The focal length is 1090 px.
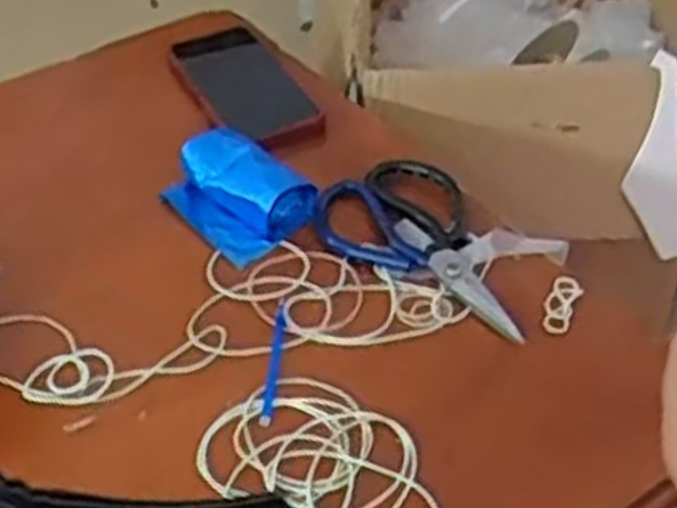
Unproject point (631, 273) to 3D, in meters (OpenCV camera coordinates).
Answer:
(0.269, 0.019, 0.993)

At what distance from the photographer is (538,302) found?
2.344 ft

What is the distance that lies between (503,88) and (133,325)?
0.37 meters

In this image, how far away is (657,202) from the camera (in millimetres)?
940

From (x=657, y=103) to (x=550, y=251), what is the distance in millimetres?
237

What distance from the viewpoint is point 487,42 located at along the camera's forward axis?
125.6cm

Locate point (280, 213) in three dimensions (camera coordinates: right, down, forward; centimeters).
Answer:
(-4.0, -2.8, 75.7)

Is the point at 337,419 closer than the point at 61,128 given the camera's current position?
Yes

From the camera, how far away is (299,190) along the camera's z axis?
2.506ft

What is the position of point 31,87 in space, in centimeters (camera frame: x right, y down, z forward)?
(-25.5, -13.9, 91.9)

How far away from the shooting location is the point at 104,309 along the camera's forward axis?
72.5 centimetres

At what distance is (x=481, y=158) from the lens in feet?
3.11

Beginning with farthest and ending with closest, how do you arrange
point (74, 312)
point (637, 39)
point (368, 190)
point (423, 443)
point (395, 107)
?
point (637, 39) → point (395, 107) → point (368, 190) → point (74, 312) → point (423, 443)

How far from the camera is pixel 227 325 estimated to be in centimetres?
71.2

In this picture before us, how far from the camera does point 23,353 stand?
2.331 ft

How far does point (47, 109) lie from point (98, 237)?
0.17m

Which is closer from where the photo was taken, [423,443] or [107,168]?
[423,443]

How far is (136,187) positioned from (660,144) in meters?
0.43

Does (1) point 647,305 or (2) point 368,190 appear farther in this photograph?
(1) point 647,305

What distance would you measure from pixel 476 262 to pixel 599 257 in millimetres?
290

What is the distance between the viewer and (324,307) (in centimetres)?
72.0

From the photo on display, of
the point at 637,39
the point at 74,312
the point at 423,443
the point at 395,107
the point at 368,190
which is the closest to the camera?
the point at 423,443

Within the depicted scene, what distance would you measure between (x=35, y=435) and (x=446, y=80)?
1.420ft
